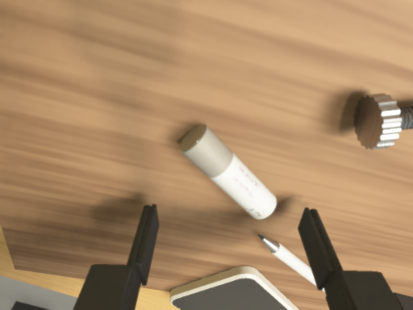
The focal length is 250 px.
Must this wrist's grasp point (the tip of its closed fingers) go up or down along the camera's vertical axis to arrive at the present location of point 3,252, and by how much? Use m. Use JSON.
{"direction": "down", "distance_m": 0.033}

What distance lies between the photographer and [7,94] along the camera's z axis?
9.4 centimetres

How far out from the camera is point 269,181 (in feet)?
0.391

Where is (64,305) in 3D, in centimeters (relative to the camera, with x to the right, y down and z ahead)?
(-123.8, 130.8, 218.4)

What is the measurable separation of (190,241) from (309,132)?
9.1 cm

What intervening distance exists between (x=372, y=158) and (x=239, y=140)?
60mm

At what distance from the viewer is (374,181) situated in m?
0.118

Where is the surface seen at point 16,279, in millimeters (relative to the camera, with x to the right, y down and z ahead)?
(-137, 89, 181)

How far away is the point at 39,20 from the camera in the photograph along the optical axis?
7.9cm

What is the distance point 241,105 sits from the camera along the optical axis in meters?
0.096

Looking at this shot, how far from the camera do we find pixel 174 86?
0.300 ft

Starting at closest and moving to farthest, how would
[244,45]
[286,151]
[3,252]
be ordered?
[244,45], [286,151], [3,252]

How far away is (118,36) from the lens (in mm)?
82

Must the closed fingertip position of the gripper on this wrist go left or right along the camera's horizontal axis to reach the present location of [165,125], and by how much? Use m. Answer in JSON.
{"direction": "left", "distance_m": 0.027}

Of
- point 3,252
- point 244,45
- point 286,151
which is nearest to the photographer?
point 244,45

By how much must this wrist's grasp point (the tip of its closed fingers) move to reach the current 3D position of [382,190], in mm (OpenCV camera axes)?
(74, -12, 3)

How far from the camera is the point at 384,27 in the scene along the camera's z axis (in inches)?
3.12

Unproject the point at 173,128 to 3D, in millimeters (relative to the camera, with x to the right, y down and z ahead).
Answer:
(-13, -11, 102)

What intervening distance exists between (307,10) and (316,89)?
0.088 feet

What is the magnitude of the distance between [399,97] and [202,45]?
0.246ft

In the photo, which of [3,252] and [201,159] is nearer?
[201,159]

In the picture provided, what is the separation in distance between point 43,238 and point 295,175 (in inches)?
5.77

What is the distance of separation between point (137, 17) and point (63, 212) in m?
0.107

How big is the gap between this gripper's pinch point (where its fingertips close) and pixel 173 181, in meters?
0.031

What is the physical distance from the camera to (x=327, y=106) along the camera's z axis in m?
0.096

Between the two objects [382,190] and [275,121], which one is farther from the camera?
[382,190]
